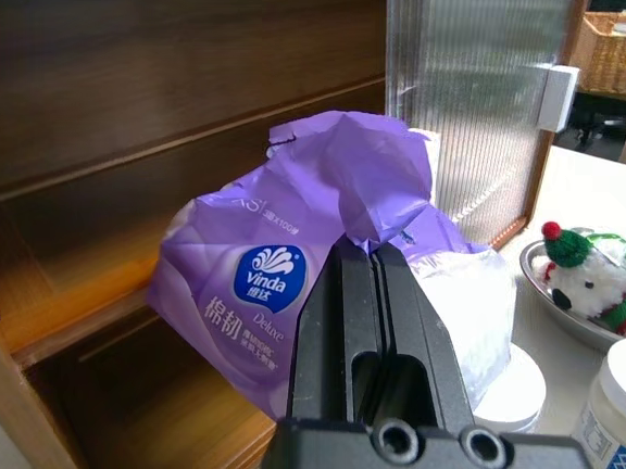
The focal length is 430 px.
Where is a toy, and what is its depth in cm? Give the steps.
Location: (596, 278)
Endpoints: (596, 319), (613, 235)
Size in the image = sqrt((613 - 596)^2 + (319 - 235)^2) = 86 px
Actual size: about 7.4 cm
Depth = focal length * actual size / size in the image = 430 * 7.4 / 86 = 37.0 cm
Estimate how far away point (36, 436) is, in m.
0.147
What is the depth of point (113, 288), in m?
0.202
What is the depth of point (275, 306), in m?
0.117
